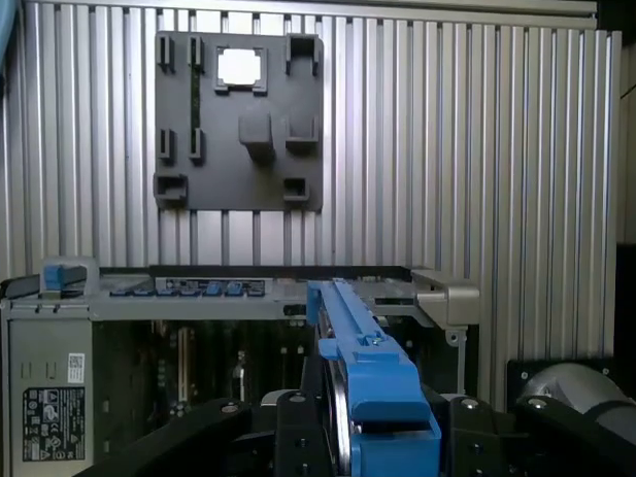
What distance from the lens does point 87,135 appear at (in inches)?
19.50

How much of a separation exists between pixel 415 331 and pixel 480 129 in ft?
0.923

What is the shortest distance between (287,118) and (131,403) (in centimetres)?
36.9

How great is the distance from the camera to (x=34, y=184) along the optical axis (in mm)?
490

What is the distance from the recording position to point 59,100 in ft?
1.618

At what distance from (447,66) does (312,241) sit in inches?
11.58

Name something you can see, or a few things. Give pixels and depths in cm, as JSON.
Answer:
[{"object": "disk", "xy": [365, 364], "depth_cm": 12.6}]

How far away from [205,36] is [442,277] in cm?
40.1

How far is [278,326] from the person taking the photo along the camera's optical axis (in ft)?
1.644

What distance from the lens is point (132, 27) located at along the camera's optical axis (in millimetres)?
502

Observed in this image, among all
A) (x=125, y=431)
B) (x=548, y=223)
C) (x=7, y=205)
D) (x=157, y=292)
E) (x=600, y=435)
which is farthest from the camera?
(x=548, y=223)

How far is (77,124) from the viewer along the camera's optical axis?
0.495 meters

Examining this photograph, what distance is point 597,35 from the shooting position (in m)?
0.560

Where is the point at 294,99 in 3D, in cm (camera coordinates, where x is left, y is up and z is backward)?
(2.9, 17.3, -51.0)

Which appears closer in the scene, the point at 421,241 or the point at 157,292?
the point at 157,292

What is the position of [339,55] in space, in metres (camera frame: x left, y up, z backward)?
(-0.028, 0.236, -0.528)

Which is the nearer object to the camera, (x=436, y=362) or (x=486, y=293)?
(x=436, y=362)

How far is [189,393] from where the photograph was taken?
0.488m
